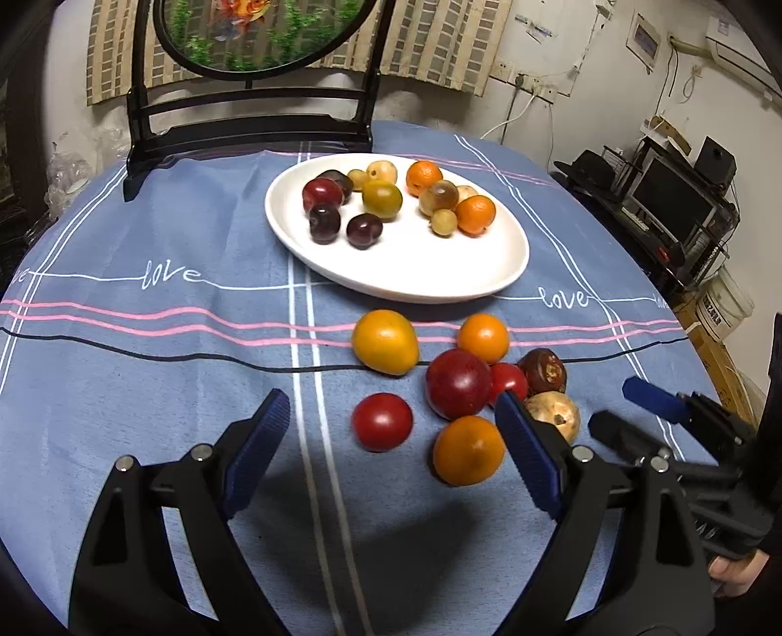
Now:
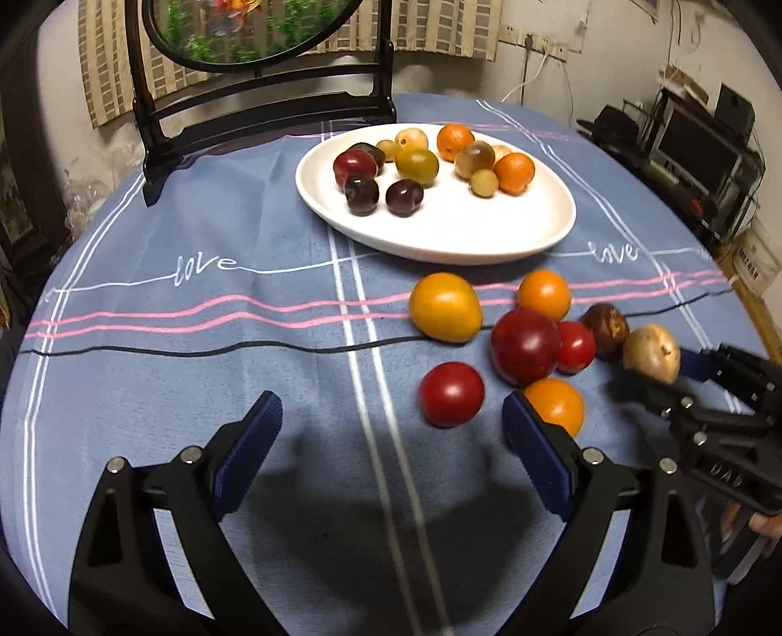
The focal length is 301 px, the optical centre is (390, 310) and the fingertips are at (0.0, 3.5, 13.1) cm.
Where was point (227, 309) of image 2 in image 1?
[187, 320]
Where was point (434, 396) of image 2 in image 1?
[365, 422]
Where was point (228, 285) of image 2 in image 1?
[191, 296]
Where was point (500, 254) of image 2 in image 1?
[446, 296]
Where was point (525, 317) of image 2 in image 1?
[460, 357]
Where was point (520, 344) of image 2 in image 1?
[452, 382]
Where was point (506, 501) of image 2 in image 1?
[431, 523]
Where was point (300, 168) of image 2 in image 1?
[271, 189]
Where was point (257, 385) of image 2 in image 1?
[209, 395]
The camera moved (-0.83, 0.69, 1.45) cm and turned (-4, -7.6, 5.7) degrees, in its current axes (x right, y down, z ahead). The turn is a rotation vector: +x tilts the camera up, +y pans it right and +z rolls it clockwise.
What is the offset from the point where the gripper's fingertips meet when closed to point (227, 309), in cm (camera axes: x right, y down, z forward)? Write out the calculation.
In image 1: (187, 320)
Lens distortion: too large to triangulate
Depth by eye ≈ 16.9 cm
Right of the camera ≈ -10.2 cm
Down from the camera ≈ 0.0 cm
Offset = (right, down, depth) − fingertips = (-10.2, 0.0, 16.9) − (0.0, 3.5, 13.1) = (-10.2, -3.5, 3.8) cm
Would the fingertips close on that exact spot? no
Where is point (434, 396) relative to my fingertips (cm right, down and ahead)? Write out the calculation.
In image 1: (365, 422)
Lens distortion: too large to triangulate
Depth by eye ≈ 13.1 cm
Right of the camera ≈ 2.0 cm
Down from the camera ≈ 3.9 cm
Offset = (right, down, depth) − fingertips = (2.0, 3.9, 13.1) − (0.0, 3.5, 13.1) = (2.0, 0.4, 0.0) cm
Would the fingertips close on that exact spot? maybe
